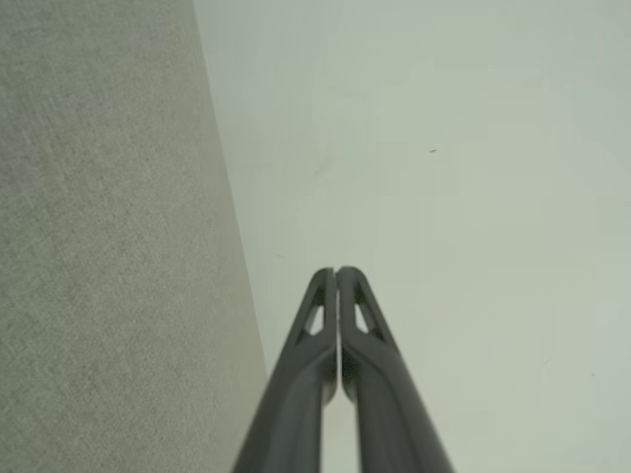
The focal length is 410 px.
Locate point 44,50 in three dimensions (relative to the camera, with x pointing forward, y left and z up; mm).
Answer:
(142, 96, 66)

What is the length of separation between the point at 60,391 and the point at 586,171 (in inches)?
22.82

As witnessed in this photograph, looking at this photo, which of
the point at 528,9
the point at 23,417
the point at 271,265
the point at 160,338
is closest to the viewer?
the point at 23,417

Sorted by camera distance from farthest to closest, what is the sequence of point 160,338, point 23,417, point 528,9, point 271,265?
point 271,265 > point 528,9 > point 160,338 > point 23,417

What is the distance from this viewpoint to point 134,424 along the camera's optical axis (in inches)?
7.93

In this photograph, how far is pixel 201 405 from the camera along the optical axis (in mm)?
278

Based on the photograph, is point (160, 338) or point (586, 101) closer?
point (160, 338)

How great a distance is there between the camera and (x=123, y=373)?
19.1 cm

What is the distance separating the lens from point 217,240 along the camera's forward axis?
30.1 cm

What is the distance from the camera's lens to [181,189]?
24.5cm

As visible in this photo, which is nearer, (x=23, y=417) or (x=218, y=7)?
(x=23, y=417)

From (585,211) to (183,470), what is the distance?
0.544 metres

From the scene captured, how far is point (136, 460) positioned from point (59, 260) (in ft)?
0.369

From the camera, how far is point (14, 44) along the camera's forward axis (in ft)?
0.425

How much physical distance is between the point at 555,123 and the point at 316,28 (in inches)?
12.54

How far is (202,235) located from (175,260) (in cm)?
4.2

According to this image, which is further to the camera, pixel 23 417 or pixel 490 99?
pixel 490 99

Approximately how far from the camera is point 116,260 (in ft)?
0.603

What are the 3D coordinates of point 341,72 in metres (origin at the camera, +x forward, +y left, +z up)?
(0.524, -0.032, 0.212)

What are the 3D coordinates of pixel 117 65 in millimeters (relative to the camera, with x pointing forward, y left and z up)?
(182, 90, 77)

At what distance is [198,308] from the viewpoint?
0.890 feet

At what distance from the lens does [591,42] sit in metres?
0.442
